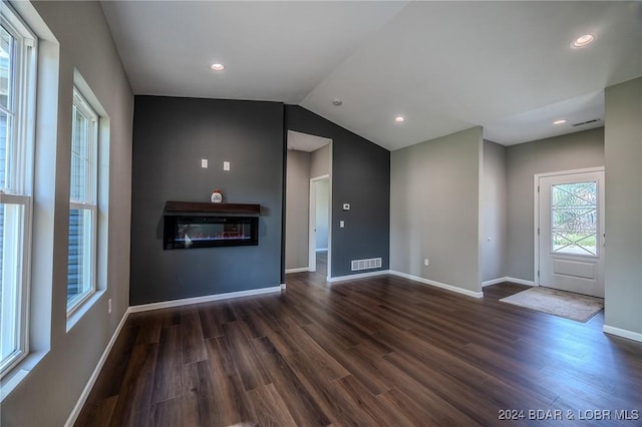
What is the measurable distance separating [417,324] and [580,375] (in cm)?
140

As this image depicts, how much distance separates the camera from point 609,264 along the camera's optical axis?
2.99m

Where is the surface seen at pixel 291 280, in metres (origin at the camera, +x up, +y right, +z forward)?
(-1.30, -0.58, 5.18)

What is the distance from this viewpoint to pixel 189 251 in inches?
149

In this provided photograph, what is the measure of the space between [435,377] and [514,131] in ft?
14.1

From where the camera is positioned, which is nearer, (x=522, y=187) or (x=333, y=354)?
(x=333, y=354)

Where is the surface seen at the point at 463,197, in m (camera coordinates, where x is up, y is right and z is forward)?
(0.26, 2.40, 4.44)

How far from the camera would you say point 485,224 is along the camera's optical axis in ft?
16.2

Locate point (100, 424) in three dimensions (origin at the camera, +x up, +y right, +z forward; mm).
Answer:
(-1290, -1345, 1619)

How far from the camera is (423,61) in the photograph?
3.04 metres

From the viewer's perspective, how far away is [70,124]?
5.22 ft

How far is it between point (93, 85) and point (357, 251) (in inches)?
179

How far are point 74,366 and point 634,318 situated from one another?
501 centimetres

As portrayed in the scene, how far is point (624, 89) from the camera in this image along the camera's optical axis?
2891 millimetres

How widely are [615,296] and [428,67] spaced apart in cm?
331

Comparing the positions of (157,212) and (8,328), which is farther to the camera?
(157,212)

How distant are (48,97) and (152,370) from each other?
2058 millimetres

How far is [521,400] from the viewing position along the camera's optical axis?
1.87m

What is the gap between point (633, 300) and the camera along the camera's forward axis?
2.83 metres

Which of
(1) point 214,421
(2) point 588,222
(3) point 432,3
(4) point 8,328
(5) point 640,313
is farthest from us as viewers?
(2) point 588,222

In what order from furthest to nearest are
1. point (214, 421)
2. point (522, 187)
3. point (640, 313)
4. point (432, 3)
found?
point (522, 187), point (640, 313), point (432, 3), point (214, 421)

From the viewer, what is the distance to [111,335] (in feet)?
8.42

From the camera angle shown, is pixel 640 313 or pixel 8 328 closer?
pixel 8 328
